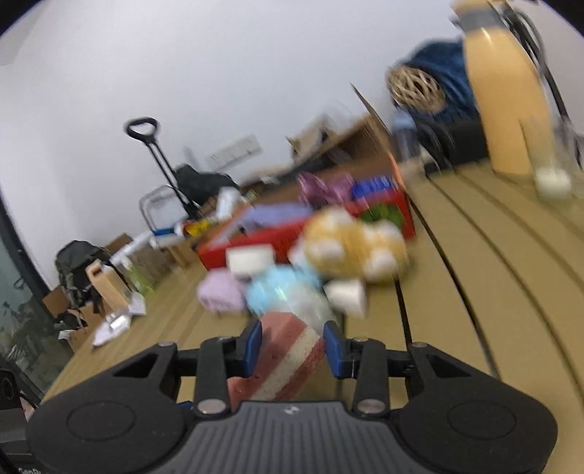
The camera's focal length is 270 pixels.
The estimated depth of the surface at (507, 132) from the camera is 11.1 inches.
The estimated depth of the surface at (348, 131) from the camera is 22.5 inches.
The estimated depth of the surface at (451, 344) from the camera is 6.9 inches.
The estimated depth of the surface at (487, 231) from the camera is 10.1 inches.
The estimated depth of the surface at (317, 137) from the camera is 26.8 inches.
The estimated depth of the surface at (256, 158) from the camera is 42.6 inches.
